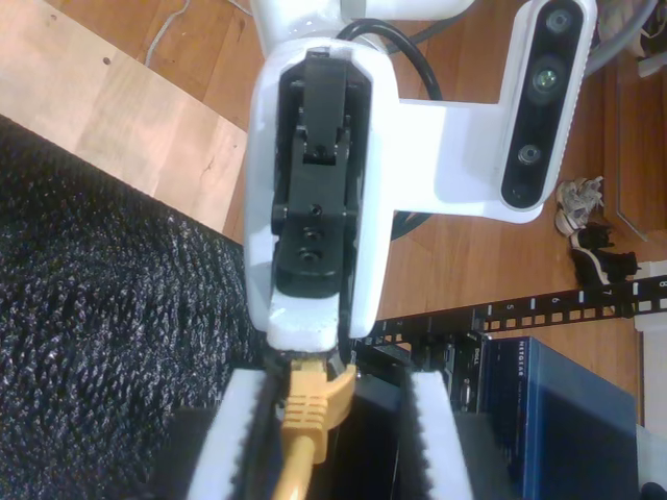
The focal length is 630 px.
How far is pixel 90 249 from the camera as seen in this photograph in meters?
0.516

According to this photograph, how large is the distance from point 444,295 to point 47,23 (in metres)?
1.814

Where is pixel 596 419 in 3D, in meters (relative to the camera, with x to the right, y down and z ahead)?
(0.243, 0.163, 0.609)

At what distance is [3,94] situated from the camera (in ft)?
1.919

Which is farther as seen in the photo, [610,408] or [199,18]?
[199,18]

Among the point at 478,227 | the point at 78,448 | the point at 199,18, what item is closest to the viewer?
the point at 78,448

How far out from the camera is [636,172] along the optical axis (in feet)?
10.751

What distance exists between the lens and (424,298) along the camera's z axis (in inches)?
86.73

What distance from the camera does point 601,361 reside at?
287.6cm

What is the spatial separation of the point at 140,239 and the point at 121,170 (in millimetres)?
141

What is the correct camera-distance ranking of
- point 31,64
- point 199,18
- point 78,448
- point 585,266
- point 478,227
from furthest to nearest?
1. point 585,266
2. point 478,227
3. point 199,18
4. point 31,64
5. point 78,448

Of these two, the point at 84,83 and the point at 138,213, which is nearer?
the point at 138,213

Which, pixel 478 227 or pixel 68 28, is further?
pixel 478 227

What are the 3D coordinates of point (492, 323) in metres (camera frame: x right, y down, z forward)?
(0.143, 0.072, 0.603)

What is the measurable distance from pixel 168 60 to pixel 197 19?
0.613 feet

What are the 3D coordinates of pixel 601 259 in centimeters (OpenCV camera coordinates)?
(125.3, 5.7, 307.0)

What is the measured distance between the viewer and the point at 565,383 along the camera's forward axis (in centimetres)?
58.1

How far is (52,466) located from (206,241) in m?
0.226

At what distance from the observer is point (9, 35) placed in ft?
1.994

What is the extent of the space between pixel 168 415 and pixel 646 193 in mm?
3297

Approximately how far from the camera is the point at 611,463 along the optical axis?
61.3 cm

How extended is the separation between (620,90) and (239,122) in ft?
7.610

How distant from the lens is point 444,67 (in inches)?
99.96
